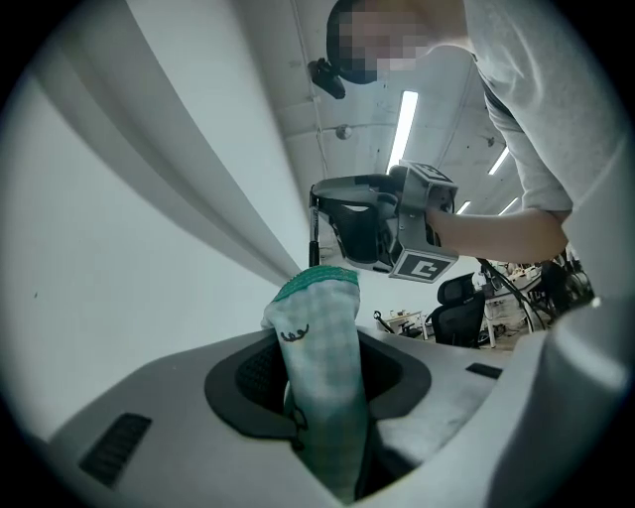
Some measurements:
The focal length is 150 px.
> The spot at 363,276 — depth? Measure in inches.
199.3 inches
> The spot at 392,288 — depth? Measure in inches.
181.8 inches
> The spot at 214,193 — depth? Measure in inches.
17.8 inches
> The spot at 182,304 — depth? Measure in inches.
12.7 inches
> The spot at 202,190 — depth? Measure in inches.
16.6 inches
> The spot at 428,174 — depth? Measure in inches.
5.6 inches
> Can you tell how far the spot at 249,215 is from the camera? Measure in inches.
23.3 inches
